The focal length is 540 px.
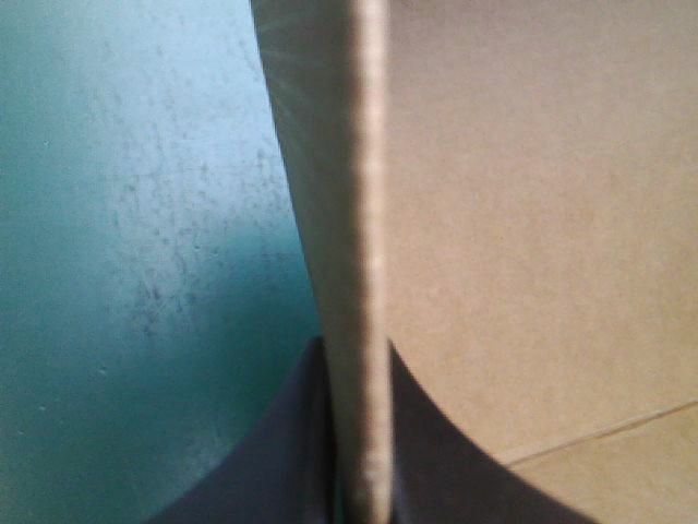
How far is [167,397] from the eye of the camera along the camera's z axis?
0.275m

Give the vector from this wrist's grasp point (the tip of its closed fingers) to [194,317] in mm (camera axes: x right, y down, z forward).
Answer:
(-81, 12, 168)

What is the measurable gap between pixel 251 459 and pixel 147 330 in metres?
0.225

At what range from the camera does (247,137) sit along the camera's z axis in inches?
12.56

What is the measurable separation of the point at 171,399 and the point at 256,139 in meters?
0.152

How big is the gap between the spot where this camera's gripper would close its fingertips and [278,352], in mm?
185

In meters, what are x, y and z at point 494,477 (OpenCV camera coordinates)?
(0.018, 0.030, 0.067)

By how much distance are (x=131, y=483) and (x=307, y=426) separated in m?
0.225

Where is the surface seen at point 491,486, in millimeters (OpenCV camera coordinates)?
(17, 30, 65)

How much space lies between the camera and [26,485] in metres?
0.249

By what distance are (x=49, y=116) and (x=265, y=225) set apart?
0.126 meters

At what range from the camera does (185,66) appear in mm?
317

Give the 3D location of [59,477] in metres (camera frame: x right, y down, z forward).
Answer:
(-0.133, 0.113, 0.254)

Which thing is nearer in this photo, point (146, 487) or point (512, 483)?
point (512, 483)

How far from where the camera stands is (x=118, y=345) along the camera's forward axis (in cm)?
27.3

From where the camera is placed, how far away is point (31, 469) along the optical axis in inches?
9.89

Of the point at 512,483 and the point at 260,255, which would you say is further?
the point at 260,255

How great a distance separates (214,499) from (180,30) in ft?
1.016

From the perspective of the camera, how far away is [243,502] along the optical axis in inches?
2.47

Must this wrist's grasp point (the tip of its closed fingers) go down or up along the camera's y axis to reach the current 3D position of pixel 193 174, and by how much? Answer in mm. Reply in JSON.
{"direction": "up", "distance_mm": 66}

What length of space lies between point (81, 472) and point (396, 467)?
24.3 cm

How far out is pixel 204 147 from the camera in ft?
1.015

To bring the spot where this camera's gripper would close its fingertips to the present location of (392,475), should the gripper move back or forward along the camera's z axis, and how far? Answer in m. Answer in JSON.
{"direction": "back", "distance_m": 0.051}

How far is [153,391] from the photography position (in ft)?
0.899
